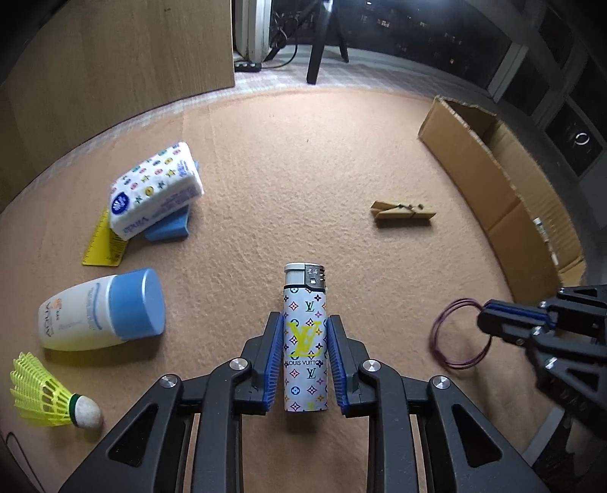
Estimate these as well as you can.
Please identify which of the spot at pixel <217, 344> and the blue cap at <136, 304> is nearest the camera.
(a) the blue cap at <136, 304>
(b) the spot at pixel <217, 344>
Answer: (a)
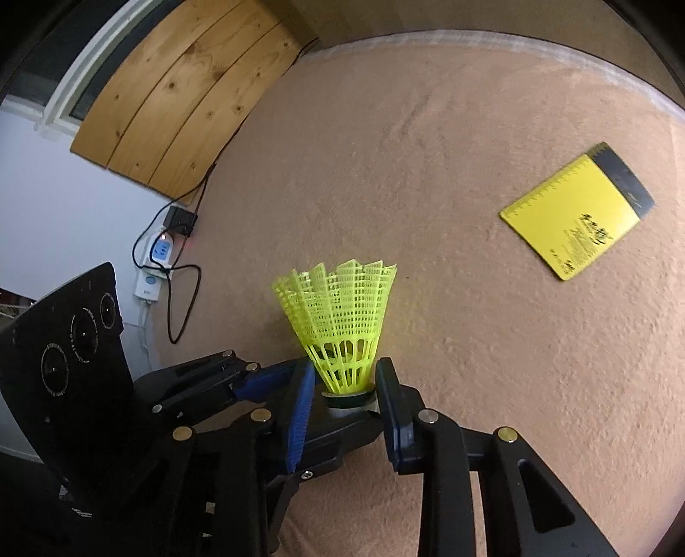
Please identify which of the neon-yellow shuttlecock at <340, 325> and the tan carpet at <428, 150> is nearest the camera.
(a) the neon-yellow shuttlecock
(b) the tan carpet
Answer: (a)
